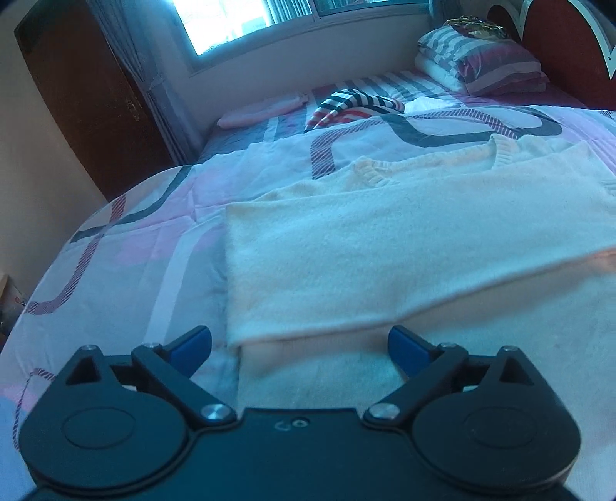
The z-distance from the camera to the spot at (540, 231) is 0.16 meters.
In this photo, of the spot at (476, 239) and the spot at (277, 57), the more distant one is the spot at (277, 57).
Out of the spot at (349, 18) and the spot at (77, 163), the one further from the camera is the spot at (77, 163).
Looking through the camera, the spot at (426, 42) is about 1.16 meters away.
Seen from the camera, the spot at (198, 87) lies at a depth of 1.54 meters.
Straight-line distance, the spot at (426, 42) to the spot at (277, 57): 0.91 meters.
From the spot at (198, 87) to the spot at (476, 239) it is 1.94 meters.
